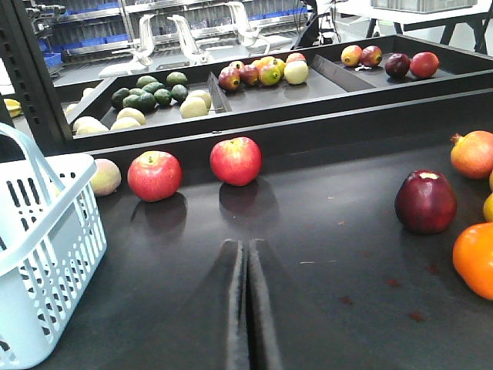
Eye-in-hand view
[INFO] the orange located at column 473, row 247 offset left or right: Right by 25.3 cm.
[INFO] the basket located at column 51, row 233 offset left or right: Left by 21.4 cm.
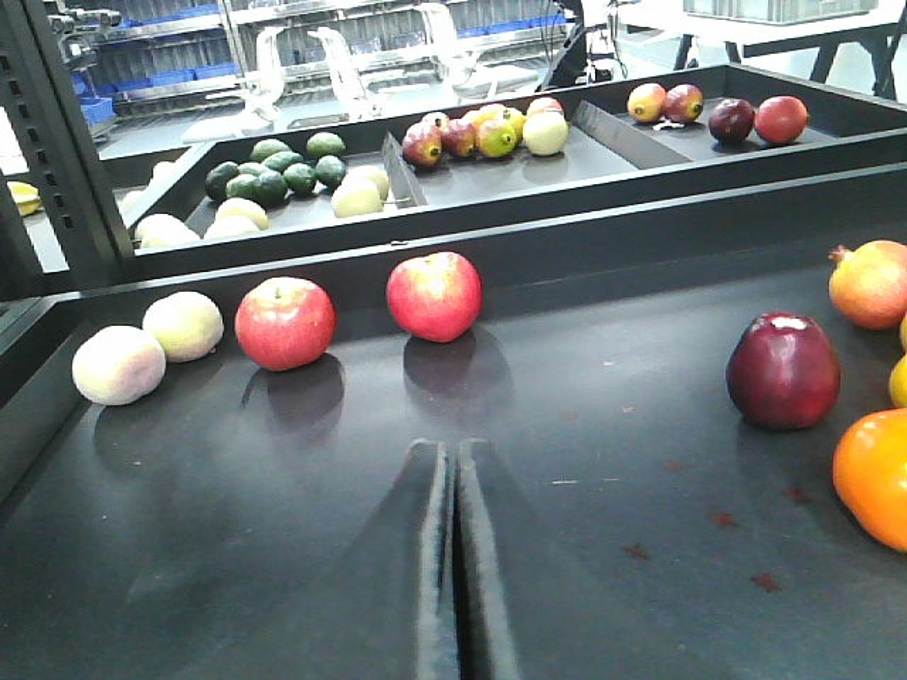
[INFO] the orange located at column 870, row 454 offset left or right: Right by 25.4 cm.
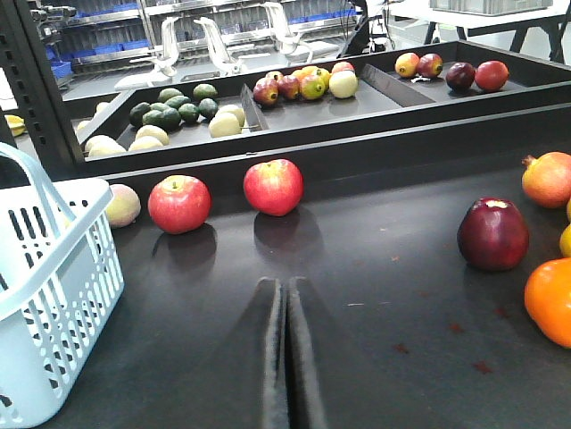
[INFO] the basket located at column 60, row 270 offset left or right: Left by 21.4 cm.
